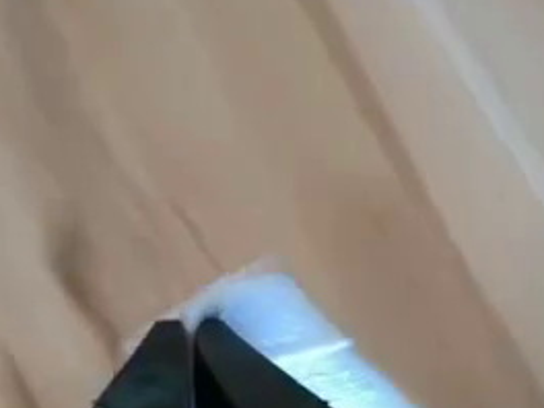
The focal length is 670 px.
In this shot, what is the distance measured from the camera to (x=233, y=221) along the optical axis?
0.24m

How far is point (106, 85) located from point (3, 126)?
4.2 cm

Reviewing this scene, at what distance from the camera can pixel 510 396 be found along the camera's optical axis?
24.0 centimetres

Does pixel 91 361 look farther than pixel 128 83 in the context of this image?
No

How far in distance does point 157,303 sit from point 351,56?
127 millimetres

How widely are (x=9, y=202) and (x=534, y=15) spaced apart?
0.23m

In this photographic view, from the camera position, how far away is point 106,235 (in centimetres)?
22.9

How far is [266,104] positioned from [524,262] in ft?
0.36

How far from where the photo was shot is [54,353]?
0.688ft

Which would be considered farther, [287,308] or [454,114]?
[454,114]

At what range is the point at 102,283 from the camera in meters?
0.22

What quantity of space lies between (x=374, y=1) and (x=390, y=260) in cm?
11.1

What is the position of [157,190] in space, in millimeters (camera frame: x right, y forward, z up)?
(-42, 240, 5)

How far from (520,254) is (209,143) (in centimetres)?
11.8

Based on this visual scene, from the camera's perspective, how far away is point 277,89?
0.27 meters

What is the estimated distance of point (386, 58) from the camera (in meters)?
0.28

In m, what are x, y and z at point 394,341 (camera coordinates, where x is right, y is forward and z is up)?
(0.040, 0.238, -0.047)

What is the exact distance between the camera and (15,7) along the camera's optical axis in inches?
10.08

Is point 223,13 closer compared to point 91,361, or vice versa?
point 91,361

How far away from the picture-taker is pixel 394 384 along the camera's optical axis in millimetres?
232

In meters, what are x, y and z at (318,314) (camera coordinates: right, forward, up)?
(0.015, 0.236, -0.038)
